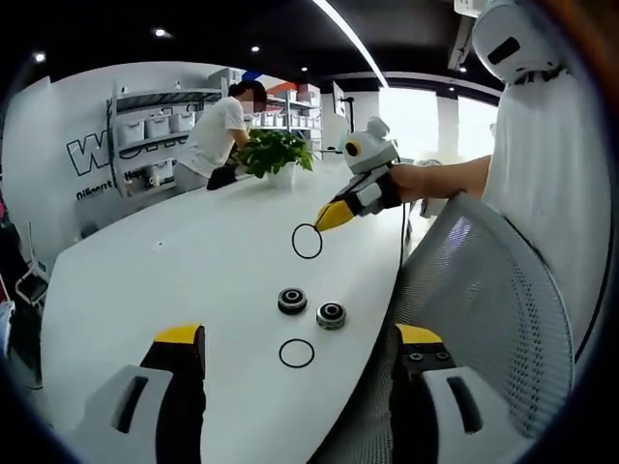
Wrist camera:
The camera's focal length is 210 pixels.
To grasp one of the wheels, what opening width is needed? -> 0.043 meters wide.
I'd like the distance from the camera to the potted plant. -> Its depth is about 0.855 meters.
What's the z-distance of the wheels from the camera? -> Estimated at 0.287 meters.
